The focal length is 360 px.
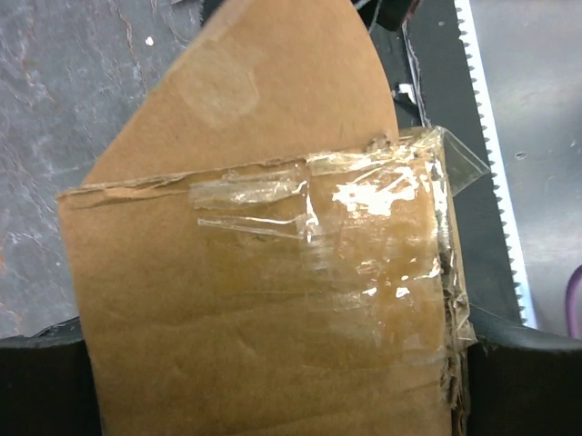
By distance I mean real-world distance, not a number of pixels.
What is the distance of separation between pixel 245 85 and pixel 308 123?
13mm

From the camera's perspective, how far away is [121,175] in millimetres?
64

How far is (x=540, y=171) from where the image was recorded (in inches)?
12.51

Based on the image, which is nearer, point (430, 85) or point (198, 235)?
point (198, 235)

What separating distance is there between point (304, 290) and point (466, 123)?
12.01 inches

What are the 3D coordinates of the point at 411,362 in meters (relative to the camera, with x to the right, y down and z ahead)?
(0.022, 0.028, 0.069)

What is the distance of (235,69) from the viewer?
6.4 centimetres

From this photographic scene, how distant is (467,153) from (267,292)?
300 mm

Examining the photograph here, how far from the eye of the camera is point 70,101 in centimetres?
29.2

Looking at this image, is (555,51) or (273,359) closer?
(273,359)

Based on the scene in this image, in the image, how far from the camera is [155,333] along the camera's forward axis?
0.211 ft

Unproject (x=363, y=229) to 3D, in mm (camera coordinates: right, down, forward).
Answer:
(12, 2, 66)

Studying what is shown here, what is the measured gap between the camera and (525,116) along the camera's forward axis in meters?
0.319

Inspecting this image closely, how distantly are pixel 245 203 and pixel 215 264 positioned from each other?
0.012 m

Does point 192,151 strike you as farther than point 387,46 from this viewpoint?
No

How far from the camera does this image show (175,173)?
0.210 feet

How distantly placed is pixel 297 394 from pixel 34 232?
0.306m

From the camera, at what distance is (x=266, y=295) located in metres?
0.065

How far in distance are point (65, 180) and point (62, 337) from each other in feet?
0.892

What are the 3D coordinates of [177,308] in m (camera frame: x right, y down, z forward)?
(-0.021, 0.016, 0.064)

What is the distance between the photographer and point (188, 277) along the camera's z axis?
0.064 metres
